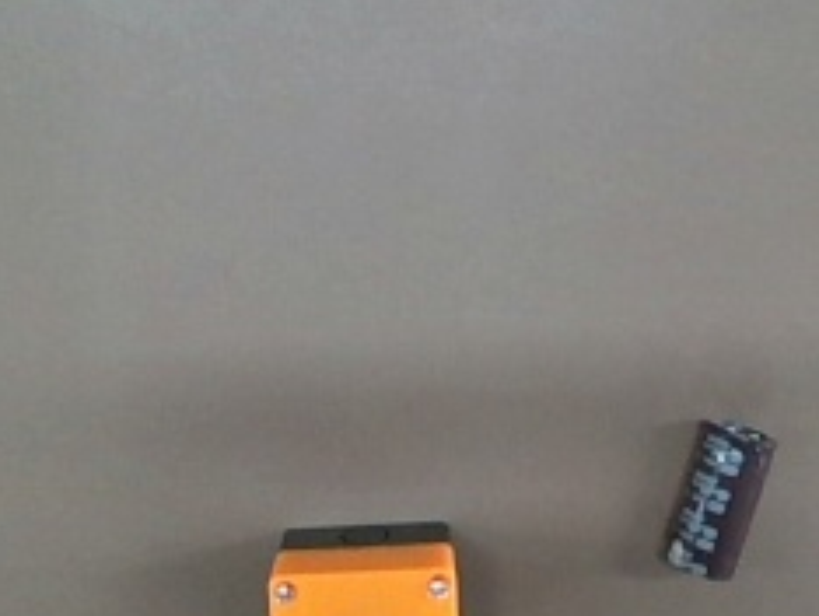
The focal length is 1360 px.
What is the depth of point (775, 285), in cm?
56.5
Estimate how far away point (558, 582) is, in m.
0.582
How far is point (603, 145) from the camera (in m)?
0.554
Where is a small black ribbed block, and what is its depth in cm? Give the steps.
Position in the image: (715, 495)
Edge pixels: (694, 577), (739, 426)
Span in pixels = √((739 - 694)² + (577 - 426)²) = 158 px
Real span ≈ 6.5 cm
Depth = focal length · real span / span in pixels = 1360 · 6.5 / 158 = 55.9 cm
